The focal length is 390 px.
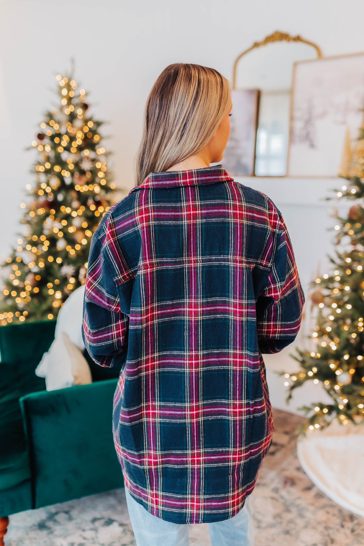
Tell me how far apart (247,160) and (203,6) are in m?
1.12

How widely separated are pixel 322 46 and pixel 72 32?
6.79 ft

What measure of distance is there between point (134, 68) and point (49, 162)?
1126 millimetres

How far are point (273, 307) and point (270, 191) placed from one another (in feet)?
6.28

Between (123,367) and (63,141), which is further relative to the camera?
(63,141)

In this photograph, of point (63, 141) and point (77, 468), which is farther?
point (63, 141)

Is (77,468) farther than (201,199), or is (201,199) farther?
(77,468)

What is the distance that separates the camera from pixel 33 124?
3.62 meters

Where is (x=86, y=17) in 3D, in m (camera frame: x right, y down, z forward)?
(-0.76, -2.05, 3.17)

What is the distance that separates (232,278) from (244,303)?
59 millimetres

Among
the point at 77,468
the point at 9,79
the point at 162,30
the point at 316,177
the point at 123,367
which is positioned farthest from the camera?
the point at 9,79

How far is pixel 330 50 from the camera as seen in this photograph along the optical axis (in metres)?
2.31

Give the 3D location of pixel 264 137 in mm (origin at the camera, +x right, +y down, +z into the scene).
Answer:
(544, -889, 2592)

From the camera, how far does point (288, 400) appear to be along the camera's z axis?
71.2 inches

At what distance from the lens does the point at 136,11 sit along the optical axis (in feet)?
9.78

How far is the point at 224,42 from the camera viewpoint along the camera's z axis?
8.79 feet

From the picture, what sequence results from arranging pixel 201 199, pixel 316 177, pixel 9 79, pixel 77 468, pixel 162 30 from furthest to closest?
pixel 9 79 → pixel 162 30 → pixel 316 177 → pixel 77 468 → pixel 201 199

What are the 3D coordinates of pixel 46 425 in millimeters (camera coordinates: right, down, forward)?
(-482, 540, 1400)

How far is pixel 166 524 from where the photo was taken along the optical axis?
86 cm

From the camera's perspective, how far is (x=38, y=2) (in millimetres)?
3291

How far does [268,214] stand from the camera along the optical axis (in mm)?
785

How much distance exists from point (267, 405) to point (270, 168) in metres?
1.98

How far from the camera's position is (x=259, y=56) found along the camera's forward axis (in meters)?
2.54
